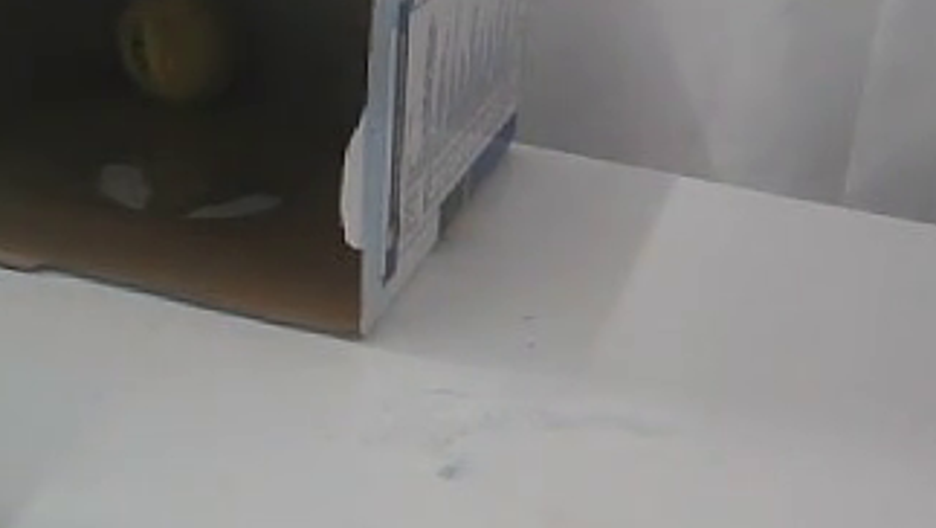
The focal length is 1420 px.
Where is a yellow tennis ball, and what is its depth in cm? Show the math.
Pixel: (169, 39)
Opposite edges: (123, 52), (229, 34)
Apparent span = sqrt((229 - 123)^2 + (52 - 34)^2) = 108 px
Real span ≈ 5.0 cm
Distance from the camera = focal length * real span / apparent span = 1420 * 5.0 / 108 = 65.7 cm
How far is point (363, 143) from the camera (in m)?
0.491
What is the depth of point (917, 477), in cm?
50.5
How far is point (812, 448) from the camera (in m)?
0.513
